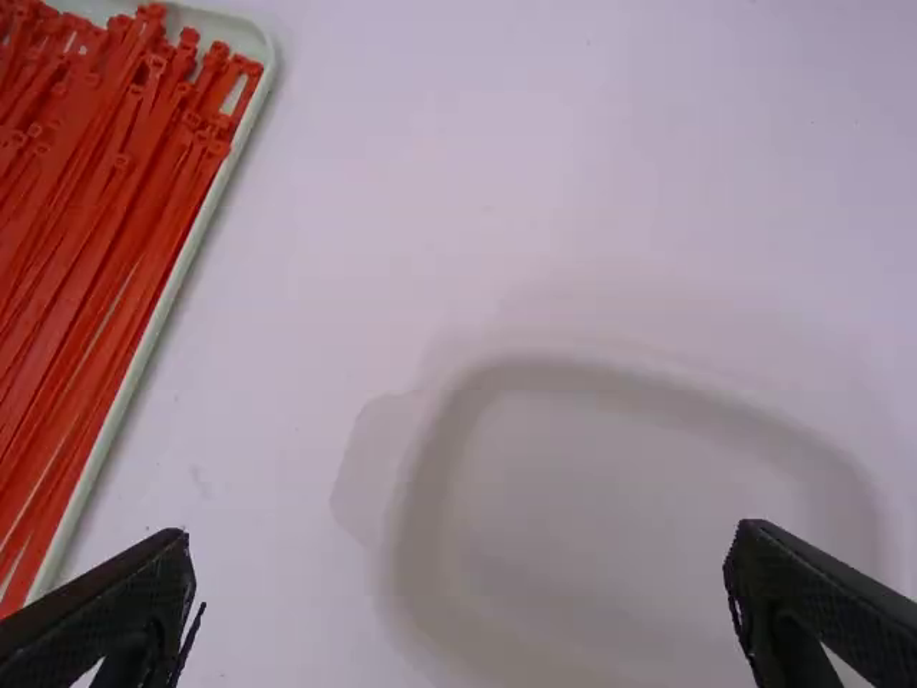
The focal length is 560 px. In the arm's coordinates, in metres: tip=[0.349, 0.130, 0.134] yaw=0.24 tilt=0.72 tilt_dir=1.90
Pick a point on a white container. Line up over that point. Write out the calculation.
White container: at (616, 502)
Going straight down, the gripper lands at: (496, 522)
Offset right in the picture: about 0.055 m
Offset up in the picture: about 0.008 m
Picture right, in the arm's axes = (cos(yaw), sin(yaw)) = (cos(0.24), sin(0.24)) = (0.971, 0.238)
Picture up, in the arm's axes = (-sin(yaw), cos(yaw)) = (-0.238, 0.971)
Move = offset right * picture right + offset up * picture up = 0.055 * (0.971, 0.238) + 0.008 * (-0.238, 0.971) = (0.052, 0.021) m
Goal = tip + move = (0.349, 0.130) + (0.052, 0.021) = (0.401, 0.151) m
Length of the move = sqrt(0.052^2 + 0.021^2) = 0.056 m
Lined up already (within 0.02 m)? 0.056 >= 0.02, so no
